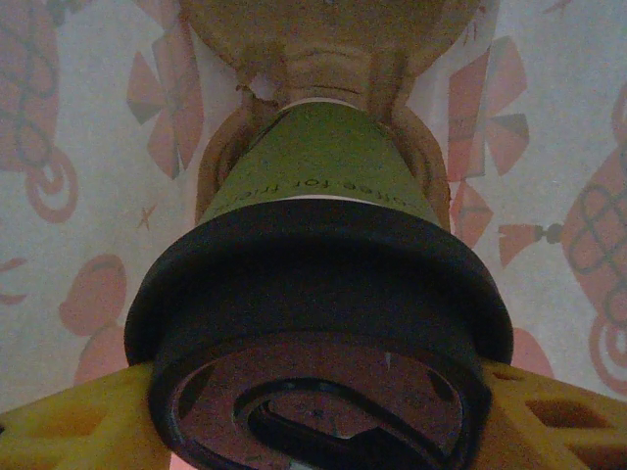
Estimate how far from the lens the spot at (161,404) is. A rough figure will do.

The camera is 7 cm from the spot at (161,404).

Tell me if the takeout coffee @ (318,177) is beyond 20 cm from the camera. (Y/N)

N

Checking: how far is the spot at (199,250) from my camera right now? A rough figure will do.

The camera is 7 cm from the spot at (199,250).

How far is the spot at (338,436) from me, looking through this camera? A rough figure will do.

Roughly 9 cm.

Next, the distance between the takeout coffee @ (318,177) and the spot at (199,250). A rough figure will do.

They're about 3 cm apart.

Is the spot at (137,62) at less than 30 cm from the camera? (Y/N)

Y

